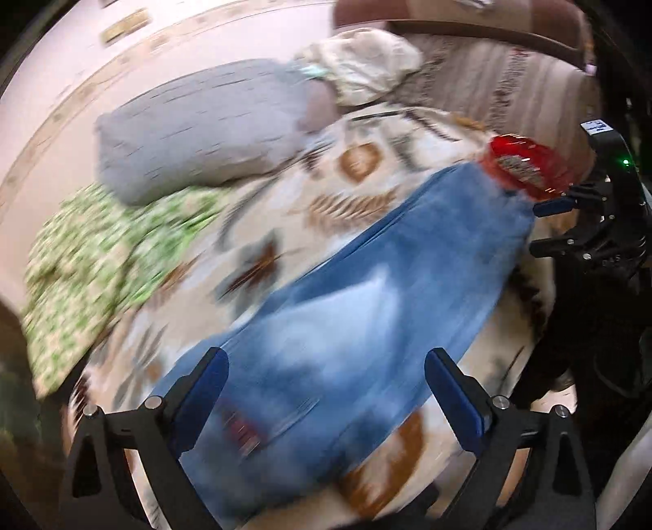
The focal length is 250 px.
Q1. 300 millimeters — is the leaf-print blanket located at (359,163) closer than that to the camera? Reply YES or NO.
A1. NO

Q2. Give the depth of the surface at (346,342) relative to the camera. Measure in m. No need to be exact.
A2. about 0.24 meters

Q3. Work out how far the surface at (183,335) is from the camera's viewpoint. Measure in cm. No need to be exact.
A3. about 33 centimeters

